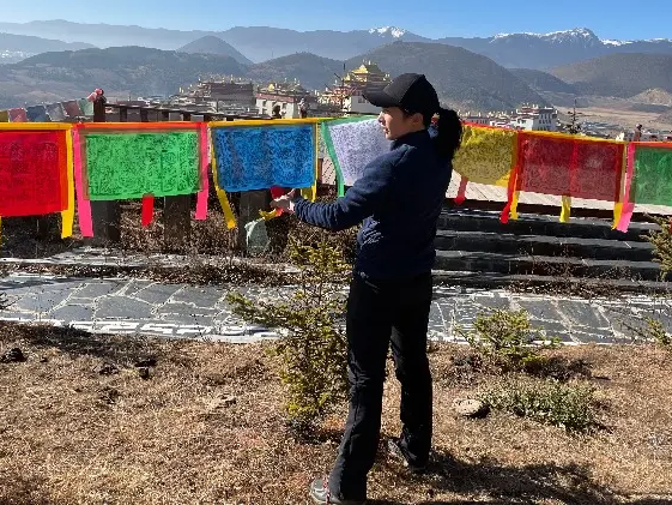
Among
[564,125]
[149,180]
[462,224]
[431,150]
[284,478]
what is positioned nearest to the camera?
[431,150]

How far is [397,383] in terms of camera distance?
589 centimetres

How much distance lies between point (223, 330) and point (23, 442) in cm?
312

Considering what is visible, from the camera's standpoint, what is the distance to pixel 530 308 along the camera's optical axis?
8.94 metres

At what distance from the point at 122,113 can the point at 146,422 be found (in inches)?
349

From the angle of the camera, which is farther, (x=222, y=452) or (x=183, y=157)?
(x=183, y=157)

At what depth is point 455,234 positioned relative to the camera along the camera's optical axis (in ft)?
34.8

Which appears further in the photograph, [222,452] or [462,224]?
[462,224]

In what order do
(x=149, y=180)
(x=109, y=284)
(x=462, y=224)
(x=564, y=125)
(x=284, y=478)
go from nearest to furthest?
(x=284, y=478), (x=149, y=180), (x=109, y=284), (x=462, y=224), (x=564, y=125)

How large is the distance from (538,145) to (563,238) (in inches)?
117

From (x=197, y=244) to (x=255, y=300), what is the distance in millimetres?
2364

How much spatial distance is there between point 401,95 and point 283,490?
230cm

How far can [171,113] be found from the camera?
12.3 meters

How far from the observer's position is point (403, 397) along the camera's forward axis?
12.7ft

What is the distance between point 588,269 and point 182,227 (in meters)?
6.48

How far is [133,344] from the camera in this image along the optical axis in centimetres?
673

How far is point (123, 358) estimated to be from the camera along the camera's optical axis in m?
6.33

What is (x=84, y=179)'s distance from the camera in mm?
6874

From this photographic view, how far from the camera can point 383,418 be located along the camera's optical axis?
197 inches

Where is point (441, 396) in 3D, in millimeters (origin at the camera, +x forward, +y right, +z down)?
(5735, 917, 1250)

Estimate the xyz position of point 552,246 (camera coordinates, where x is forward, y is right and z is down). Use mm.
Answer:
(10487, 3469, -96)

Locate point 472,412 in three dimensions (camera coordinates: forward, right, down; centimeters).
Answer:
(520, 108, 126)

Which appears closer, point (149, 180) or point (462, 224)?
point (149, 180)
